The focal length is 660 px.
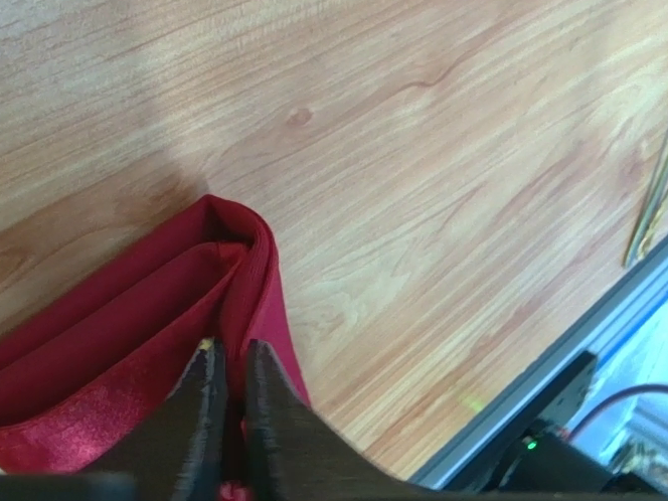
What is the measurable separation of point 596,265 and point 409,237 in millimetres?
233

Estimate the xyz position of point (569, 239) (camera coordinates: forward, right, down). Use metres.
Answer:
(0.388, 0.130, -0.005)

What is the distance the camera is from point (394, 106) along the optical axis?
213 millimetres

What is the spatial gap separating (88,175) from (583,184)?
290mm

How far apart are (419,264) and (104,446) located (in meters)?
0.160

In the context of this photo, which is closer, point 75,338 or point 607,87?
point 75,338

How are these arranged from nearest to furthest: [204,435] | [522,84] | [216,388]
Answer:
[204,435] < [216,388] < [522,84]

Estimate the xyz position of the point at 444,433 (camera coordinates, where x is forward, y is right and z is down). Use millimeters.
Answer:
(392, 63, 107)

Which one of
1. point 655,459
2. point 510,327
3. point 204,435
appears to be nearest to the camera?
point 204,435

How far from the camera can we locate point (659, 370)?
0.761m

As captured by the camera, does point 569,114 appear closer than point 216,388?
No

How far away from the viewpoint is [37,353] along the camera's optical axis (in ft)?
0.457

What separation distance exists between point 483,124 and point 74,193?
16.7cm

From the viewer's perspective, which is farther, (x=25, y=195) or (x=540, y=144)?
(x=540, y=144)

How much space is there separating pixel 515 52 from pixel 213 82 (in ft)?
0.451

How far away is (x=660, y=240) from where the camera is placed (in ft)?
1.873

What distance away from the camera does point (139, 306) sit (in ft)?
0.497

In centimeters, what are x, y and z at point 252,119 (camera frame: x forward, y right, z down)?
(17.0, -2.2, -3.4)

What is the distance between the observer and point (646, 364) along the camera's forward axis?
0.715 m

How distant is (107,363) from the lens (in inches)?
5.80

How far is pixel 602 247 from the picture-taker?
439 mm

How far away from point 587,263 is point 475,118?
0.213 m

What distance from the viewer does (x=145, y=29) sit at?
13.5cm
